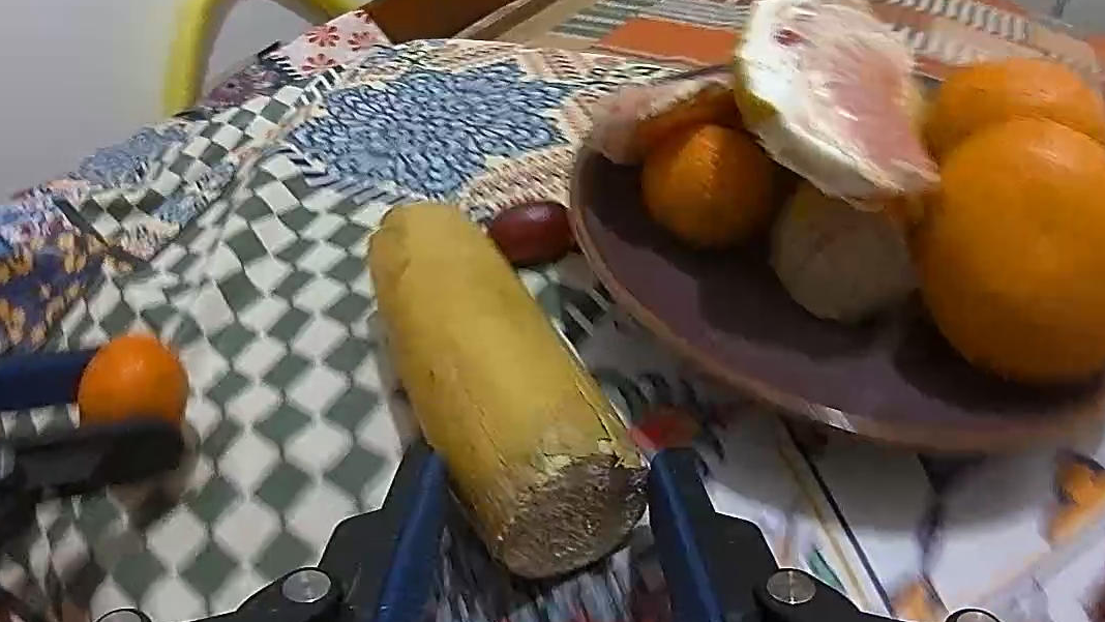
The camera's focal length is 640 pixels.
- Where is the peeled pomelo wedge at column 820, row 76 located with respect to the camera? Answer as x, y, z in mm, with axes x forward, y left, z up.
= (137, -67, 57)
